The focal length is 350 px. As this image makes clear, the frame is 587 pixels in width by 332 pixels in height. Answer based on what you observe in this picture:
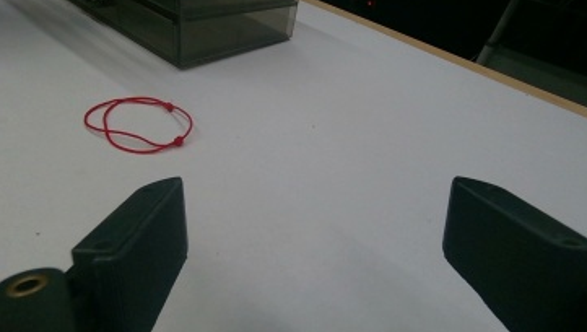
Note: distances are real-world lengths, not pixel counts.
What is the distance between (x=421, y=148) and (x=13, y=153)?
23.7cm

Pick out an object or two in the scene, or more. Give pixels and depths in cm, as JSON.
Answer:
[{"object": "white table", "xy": [365, 101], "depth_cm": 28.0}]

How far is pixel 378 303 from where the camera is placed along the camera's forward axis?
0.145 m

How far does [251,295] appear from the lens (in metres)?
0.137

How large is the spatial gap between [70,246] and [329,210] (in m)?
0.116

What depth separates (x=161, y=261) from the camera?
0.073 meters

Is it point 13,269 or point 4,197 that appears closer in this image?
point 13,269

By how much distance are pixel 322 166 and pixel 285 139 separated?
3.2 centimetres

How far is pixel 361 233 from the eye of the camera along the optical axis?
17.3 centimetres

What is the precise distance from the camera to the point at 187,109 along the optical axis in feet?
0.743

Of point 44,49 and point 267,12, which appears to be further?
point 267,12

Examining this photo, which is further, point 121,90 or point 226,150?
point 121,90

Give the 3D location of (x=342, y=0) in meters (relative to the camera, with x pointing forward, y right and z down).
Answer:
(1.665, 0.227, -0.769)

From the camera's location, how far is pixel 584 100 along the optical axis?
1396 millimetres

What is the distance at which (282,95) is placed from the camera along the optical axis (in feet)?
0.864

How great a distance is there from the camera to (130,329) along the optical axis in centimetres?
6.1

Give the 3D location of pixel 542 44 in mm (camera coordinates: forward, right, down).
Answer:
(1422, 984, -479)

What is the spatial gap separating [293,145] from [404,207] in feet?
0.242
